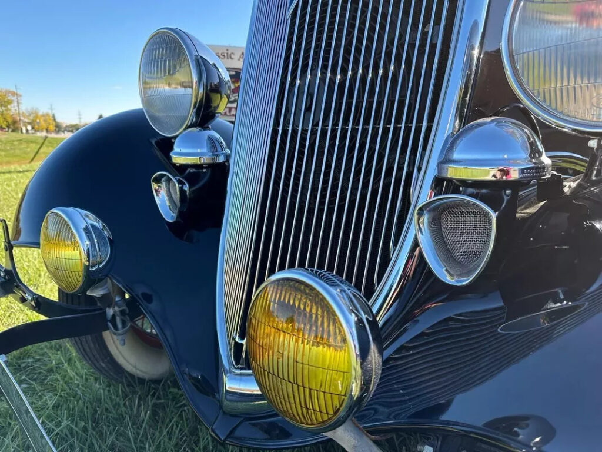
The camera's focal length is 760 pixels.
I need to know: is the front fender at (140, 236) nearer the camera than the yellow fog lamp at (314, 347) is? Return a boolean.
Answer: false
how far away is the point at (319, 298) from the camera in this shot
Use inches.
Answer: It's roughly 31.5 inches from the lens.
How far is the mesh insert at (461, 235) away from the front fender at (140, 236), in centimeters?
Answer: It's about 50.9 centimeters.
